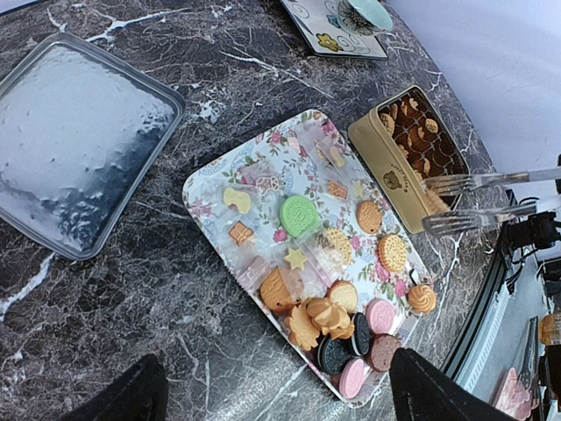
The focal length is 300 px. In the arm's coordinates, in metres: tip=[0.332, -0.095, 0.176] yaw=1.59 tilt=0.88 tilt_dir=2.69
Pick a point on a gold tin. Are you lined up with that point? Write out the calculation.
Gold tin: pixel (380, 151)
Where the gripper would land if it went straight down: (185, 336)
Gap right in the picture ≈ 0.219 m
Gap up in the picture ≈ 0.212 m
Picture right, in the arm's axes = (cos(yaw), sin(yaw)) = (cos(1.59), sin(1.59)) = (-0.019, 1.000)
Picture up, in the arm's axes = (-sin(yaw), cos(yaw)) = (-1.000, -0.019)
Move = gap right · picture right + gap up · picture up = 0.219 · (-0.019, 1.000) + 0.212 · (-1.000, -0.019) = (-0.216, 0.215) m
Goal = tip + move = (0.332, -0.095) + (-0.216, 0.215) = (0.116, 0.120) m
Distance to move = √((-0.216)² + 0.215²) = 0.305 m
Lined up (within 0.02 m)? 0.305 ≥ 0.02, so no
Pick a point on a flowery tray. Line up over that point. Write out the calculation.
Flowery tray: pixel (287, 149)
Where the gripper would land if it went straight down: (185, 336)
Gap right in the picture ≈ 0.098 m
Gap up in the picture ≈ 0.194 m
Picture right, in the arm's axes = (cos(yaw), sin(yaw)) = (cos(1.59), sin(1.59)) = (-0.019, 1.000)
Picture up, in the arm's axes = (-sin(yaw), cos(yaw)) = (-1.000, -0.019)
Move = gap right · picture right + gap up · picture up = 0.098 · (-0.019, 1.000) + 0.194 · (-1.000, -0.019) = (-0.196, 0.094) m
Goal = tip + move = (0.332, -0.095) + (-0.196, 0.094) = (0.136, -0.001) m
Distance to move = √((-0.196)² + 0.094²) = 0.217 m
Already lined up (within 0.02 m)? 0.217 ≥ 0.02, so no
